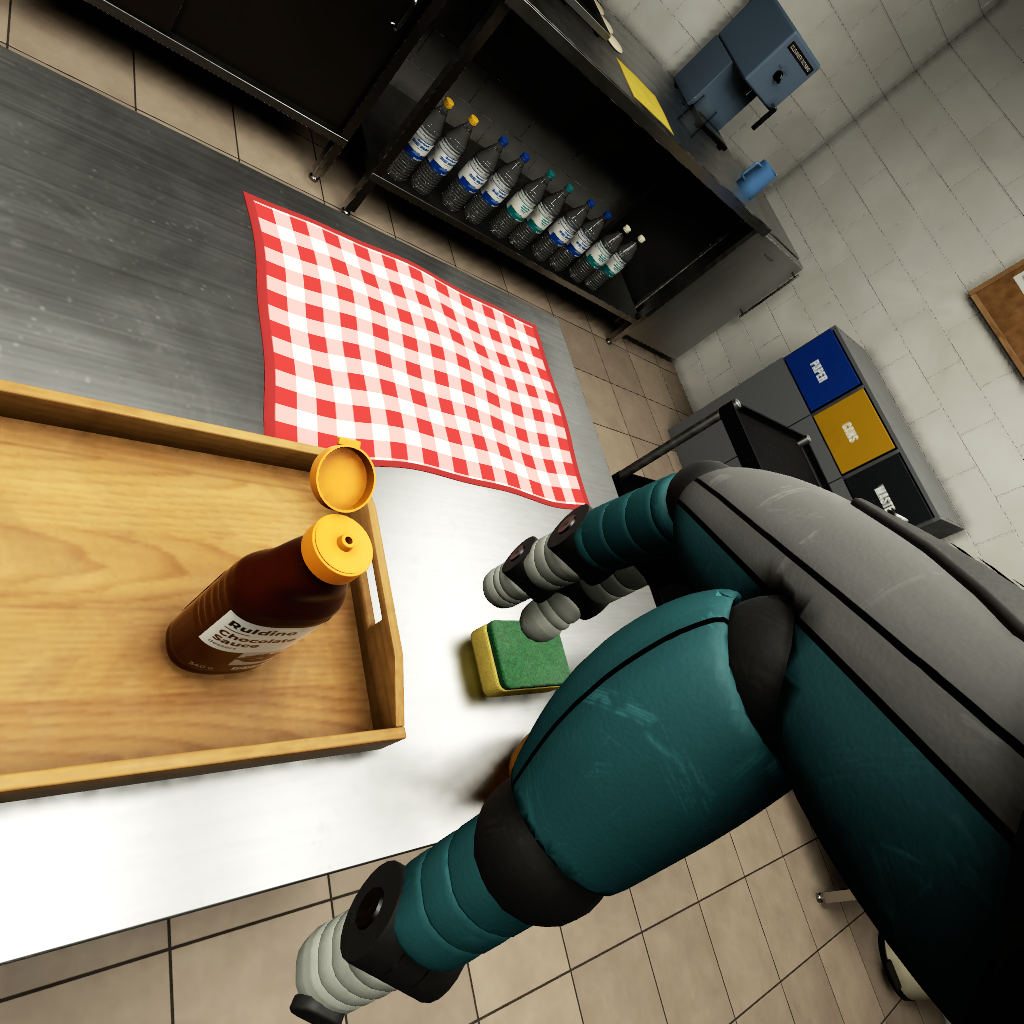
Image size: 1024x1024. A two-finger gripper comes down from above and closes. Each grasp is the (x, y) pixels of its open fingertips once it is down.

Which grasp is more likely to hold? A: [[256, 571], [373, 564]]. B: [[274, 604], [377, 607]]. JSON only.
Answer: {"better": "A", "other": "slips"}

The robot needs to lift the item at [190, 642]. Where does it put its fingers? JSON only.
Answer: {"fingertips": [[276, 466], [349, 602]]}

